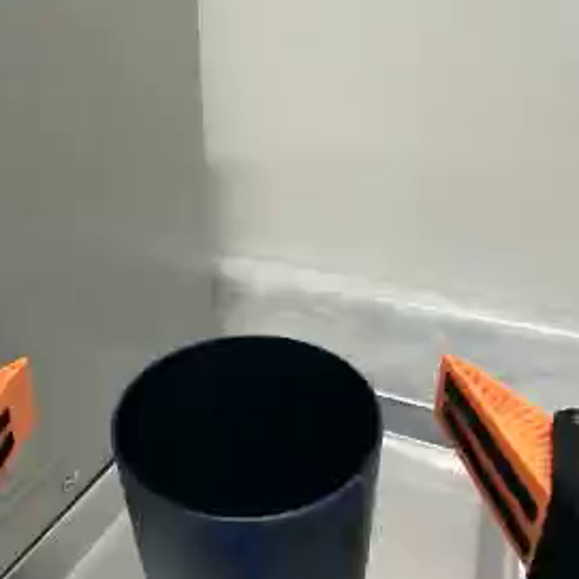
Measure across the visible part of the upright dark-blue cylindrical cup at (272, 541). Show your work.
Real size ~ 6.9 cm
Edges: (135, 541), (368, 541)
Apparent size = 368 - 135 = 233 px
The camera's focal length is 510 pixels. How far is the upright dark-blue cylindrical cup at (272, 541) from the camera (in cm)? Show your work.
Depth = focal length * real size / apparent size = 510 * 6.9 / 233 = 15.1 cm
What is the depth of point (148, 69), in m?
0.305
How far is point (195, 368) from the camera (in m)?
0.201
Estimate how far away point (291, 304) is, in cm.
44.0
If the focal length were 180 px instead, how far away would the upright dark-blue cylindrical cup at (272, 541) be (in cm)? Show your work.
Depth = focal length * real size / apparent size = 180 * 6.9 / 233 = 5.3 cm
